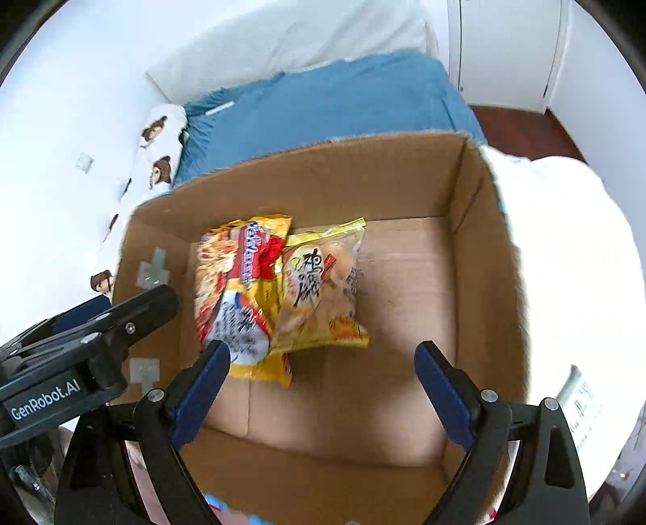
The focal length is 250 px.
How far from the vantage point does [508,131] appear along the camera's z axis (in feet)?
3.797

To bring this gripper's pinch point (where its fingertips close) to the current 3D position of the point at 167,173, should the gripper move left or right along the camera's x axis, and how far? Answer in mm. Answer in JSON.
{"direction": "left", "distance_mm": 721}

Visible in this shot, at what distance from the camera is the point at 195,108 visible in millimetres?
1183

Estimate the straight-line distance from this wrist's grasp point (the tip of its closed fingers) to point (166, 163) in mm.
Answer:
1238

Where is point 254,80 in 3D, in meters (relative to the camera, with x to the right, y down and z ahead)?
(-0.424, -1.234, 1.189)

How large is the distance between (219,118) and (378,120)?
90.4 cm

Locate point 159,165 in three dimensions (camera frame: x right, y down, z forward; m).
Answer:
(-0.771, -0.519, 0.921)

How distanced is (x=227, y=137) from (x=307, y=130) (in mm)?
430

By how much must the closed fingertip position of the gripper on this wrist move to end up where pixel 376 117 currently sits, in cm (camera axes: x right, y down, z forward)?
(22.7, -68.0, 72.7)

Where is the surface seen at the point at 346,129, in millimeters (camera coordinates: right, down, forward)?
(102, -576, 871)

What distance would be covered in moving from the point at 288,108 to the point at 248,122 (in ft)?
0.706

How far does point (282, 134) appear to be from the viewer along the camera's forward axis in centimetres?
95.4

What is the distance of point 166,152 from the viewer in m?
0.953

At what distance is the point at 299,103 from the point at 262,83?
432mm

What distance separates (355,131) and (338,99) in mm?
283

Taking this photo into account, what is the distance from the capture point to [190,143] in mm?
1075

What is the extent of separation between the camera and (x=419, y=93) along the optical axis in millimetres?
841

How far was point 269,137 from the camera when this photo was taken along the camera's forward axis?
37.97 inches

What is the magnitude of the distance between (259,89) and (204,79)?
40.5 centimetres

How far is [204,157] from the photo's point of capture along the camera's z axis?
40.09 inches

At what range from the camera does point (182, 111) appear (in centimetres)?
108.2
